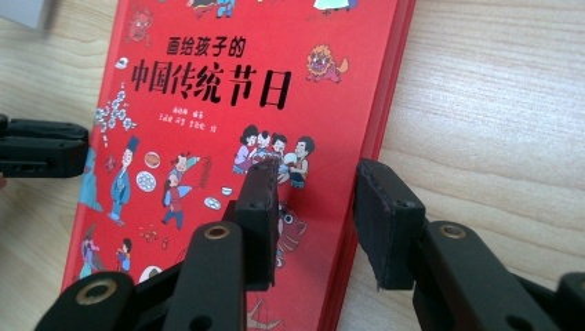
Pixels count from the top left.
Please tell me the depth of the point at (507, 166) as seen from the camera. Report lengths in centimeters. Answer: 11.6 centimeters, roughly.
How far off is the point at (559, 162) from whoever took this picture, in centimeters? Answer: 11.0 centimeters or so.
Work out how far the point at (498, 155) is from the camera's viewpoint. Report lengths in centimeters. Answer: Approximately 11.7 centimeters.
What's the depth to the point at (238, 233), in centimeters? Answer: Roughly 6.9 centimeters from the viewpoint.
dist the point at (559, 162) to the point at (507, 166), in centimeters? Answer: I'd say 1.6 centimeters.
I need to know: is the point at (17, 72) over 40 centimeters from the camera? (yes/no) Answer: no
